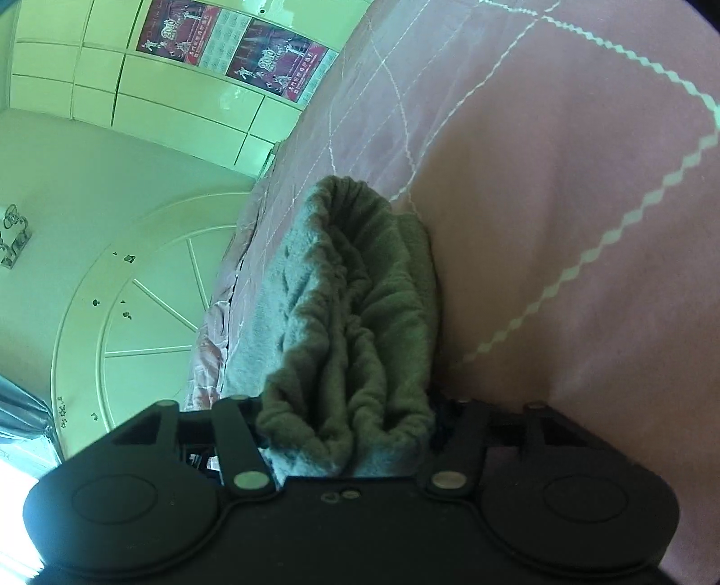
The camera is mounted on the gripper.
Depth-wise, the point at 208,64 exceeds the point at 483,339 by one hundred twenty-five centimetres.
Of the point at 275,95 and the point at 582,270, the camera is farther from the point at 275,95.
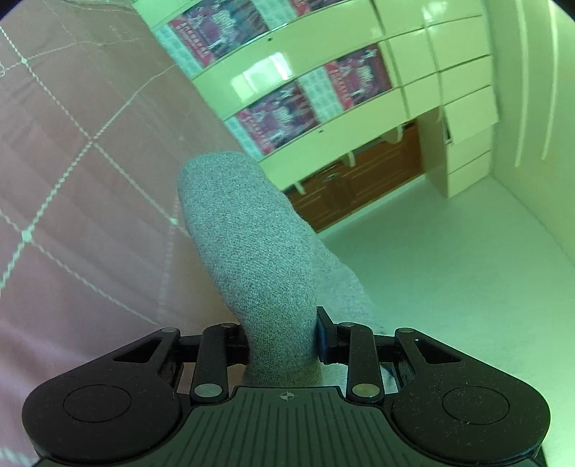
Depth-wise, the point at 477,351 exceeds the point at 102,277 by one hundred seventy-two centimetres.
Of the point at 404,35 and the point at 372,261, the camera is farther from the point at 372,261.
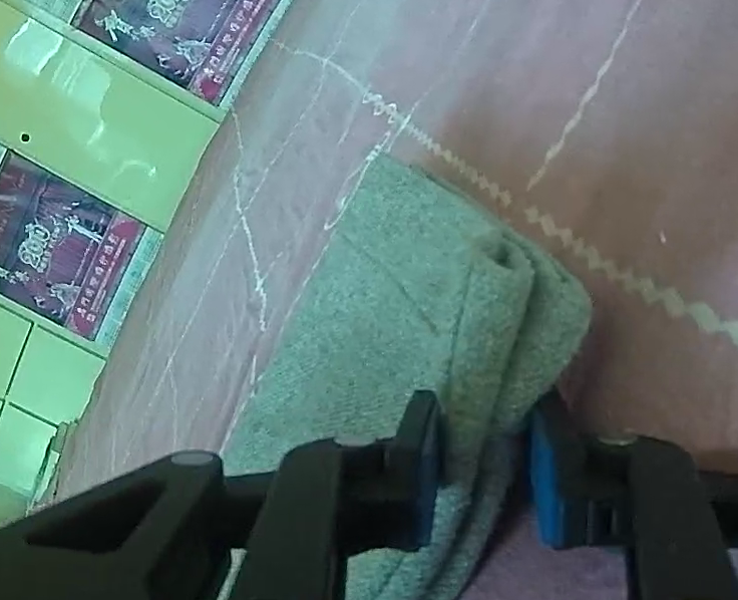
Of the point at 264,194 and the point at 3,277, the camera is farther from the point at 3,277.
